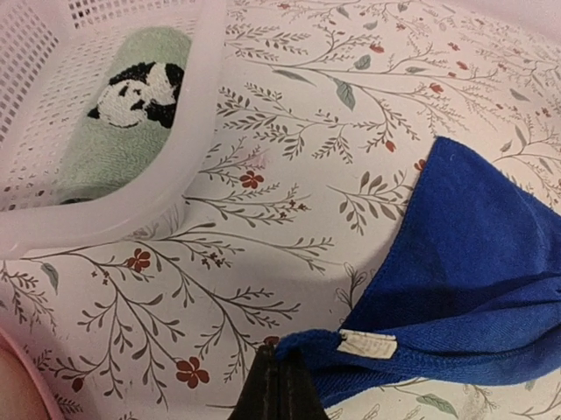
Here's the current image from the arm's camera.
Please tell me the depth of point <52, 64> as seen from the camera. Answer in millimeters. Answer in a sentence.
The depth is 256 millimeters.
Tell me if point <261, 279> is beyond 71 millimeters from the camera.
Yes
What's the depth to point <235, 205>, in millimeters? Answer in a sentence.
The camera is 190 millimeters from point <235, 205>.
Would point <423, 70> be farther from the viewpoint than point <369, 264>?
Yes
